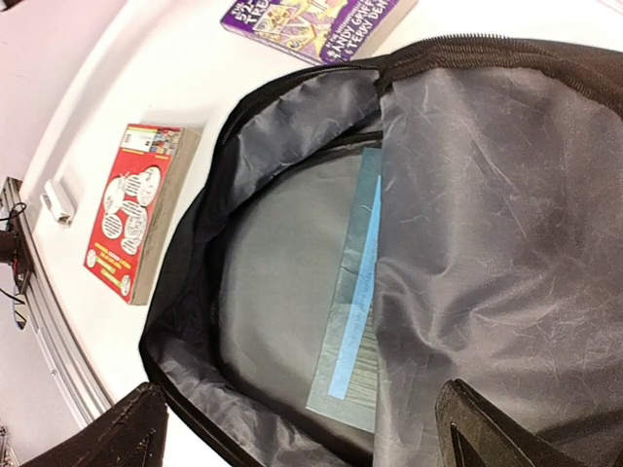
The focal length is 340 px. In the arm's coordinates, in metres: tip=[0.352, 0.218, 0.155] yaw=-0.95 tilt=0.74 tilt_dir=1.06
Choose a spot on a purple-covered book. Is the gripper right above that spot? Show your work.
Purple-covered book: pixel (321, 31)
Spot straight below the gripper: (372, 350)
Gap right in the image: about -0.034 m
Gap up in the image: about 0.277 m
Image right, in the arm's axes = (cos(yaw), sin(yaw)) = (cos(-0.95), sin(-0.95)) = (0.582, -0.813)
Image up, in the arm's axes = (-sin(yaw), cos(yaw)) = (0.813, 0.582)
Move = gap right * image right + gap up * image up = -0.034 * (0.582, -0.813) + 0.277 * (0.813, 0.582) = (0.205, 0.189) m
Target = tip + move = (0.352, 0.218) + (0.205, 0.189) = (0.557, 0.407) m
Distance to move = sqrt(0.205^2 + 0.189^2) = 0.279 m
Lined up (within 0.02 m)? 0.279 >= 0.02, so no
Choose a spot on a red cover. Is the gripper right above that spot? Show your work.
Red cover: pixel (146, 153)
Spot straight below the gripper: (372, 350)
Gap right in the image: about -0.250 m
Gap up in the image: about 0.191 m
Image right, in the arm's axes = (cos(yaw), sin(yaw)) = (cos(-0.95), sin(-0.95)) = (0.582, -0.813)
Image up, in the arm's axes = (-sin(yaw), cos(yaw)) = (0.813, 0.582)
Move = gap right * image right + gap up * image up = -0.250 * (0.582, -0.813) + 0.191 * (0.813, 0.582) = (0.010, 0.314) m
Target = tip + move = (0.352, 0.218) + (0.010, 0.314) = (0.362, 0.532) m
Distance to move = sqrt(0.010^2 + 0.314^2) = 0.314 m
Lined up (within 0.02 m)? 0.314 >= 0.02, so no
